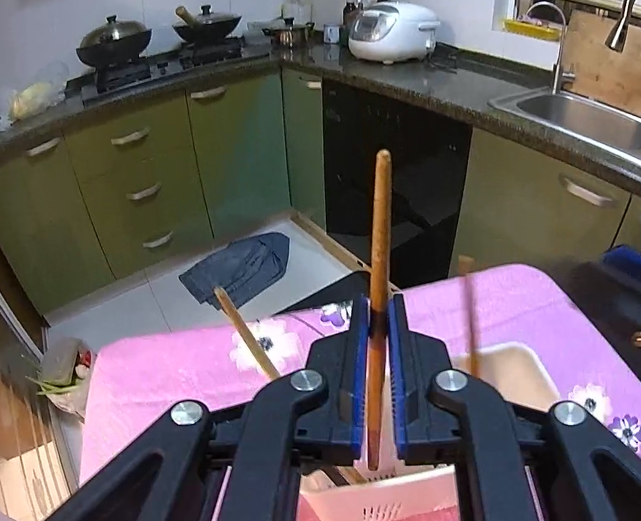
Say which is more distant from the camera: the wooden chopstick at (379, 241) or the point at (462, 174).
the point at (462, 174)
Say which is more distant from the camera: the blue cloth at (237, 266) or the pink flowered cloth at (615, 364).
the blue cloth
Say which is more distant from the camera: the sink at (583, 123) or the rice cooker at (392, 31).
the rice cooker
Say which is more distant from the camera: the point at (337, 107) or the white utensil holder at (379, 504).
the point at (337, 107)
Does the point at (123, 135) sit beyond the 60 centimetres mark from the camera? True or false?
true
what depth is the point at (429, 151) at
937 millimetres
